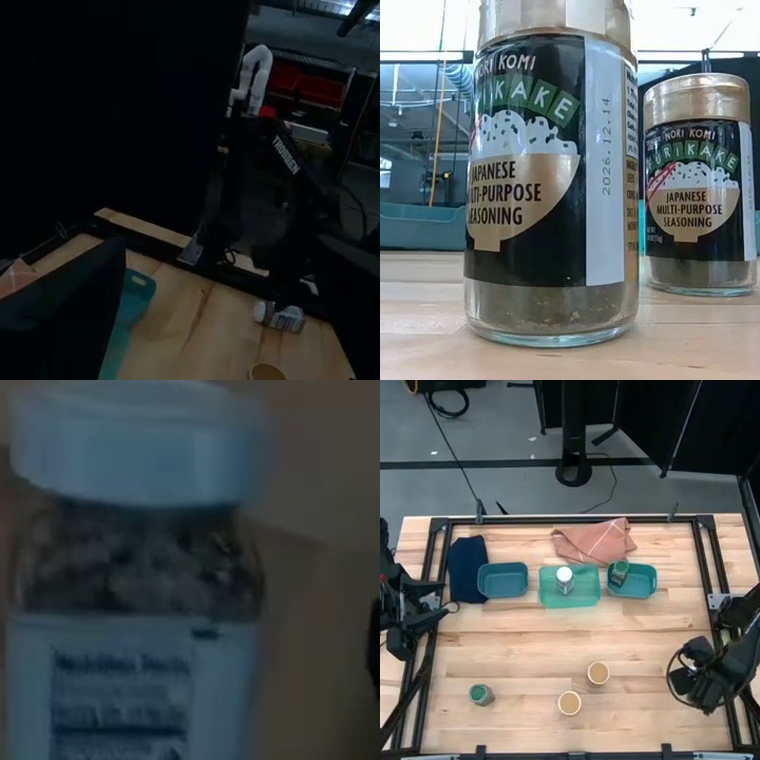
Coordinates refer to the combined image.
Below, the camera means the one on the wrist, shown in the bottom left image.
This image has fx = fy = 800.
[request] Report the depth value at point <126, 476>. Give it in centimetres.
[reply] Close to 11.1 centimetres.
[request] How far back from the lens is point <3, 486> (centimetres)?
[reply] It's roughly 16.3 centimetres from the lens.
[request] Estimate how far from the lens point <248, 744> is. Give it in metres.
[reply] Estimated at 0.199 metres.
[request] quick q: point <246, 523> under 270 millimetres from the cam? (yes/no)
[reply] yes
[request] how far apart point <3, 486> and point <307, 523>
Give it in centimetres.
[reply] I get 6.5 centimetres.
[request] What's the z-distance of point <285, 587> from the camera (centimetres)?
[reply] Close to 18.3 centimetres.
